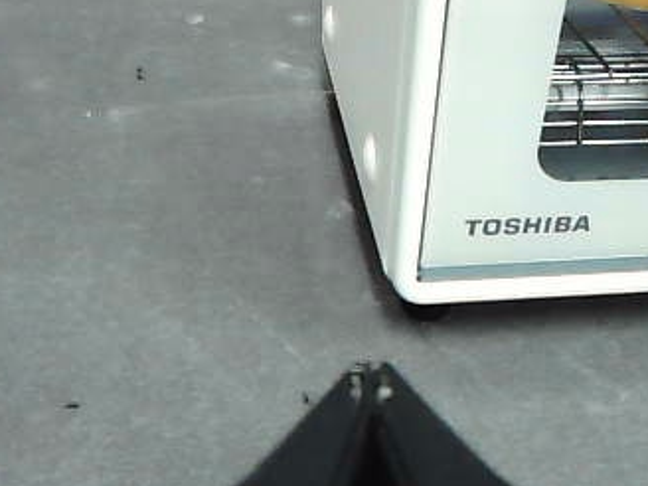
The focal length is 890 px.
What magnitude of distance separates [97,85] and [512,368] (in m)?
0.269

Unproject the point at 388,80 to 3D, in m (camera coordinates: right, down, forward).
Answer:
(0.020, -0.051, 0.279)

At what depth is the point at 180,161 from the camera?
402 millimetres

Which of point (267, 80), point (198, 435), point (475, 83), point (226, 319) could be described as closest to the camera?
point (475, 83)

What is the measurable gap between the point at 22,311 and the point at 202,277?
0.204 feet

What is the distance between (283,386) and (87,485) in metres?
0.066

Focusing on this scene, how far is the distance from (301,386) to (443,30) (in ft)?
0.400

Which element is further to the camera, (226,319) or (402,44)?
(226,319)

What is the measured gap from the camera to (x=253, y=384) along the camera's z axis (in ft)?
0.953

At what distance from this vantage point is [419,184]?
267mm

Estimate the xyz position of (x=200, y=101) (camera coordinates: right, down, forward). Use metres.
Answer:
(-0.062, -0.071, 0.450)

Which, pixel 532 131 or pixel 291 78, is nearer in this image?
pixel 532 131

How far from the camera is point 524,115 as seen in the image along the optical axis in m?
0.257

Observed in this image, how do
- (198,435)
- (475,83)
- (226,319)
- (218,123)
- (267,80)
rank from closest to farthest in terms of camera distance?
(475,83) < (198,435) < (226,319) < (218,123) < (267,80)

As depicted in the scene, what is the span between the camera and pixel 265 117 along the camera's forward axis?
17.26 inches

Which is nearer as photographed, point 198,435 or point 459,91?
point 459,91

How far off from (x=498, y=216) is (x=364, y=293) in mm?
71

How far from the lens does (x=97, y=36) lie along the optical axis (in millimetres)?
511

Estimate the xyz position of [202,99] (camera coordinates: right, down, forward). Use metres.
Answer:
(-0.061, -0.072, 0.452)

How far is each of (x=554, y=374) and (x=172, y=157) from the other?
19.8 centimetres

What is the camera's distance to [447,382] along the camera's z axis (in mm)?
294

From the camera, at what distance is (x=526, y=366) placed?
300 mm

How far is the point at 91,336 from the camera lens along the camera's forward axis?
1.002 ft
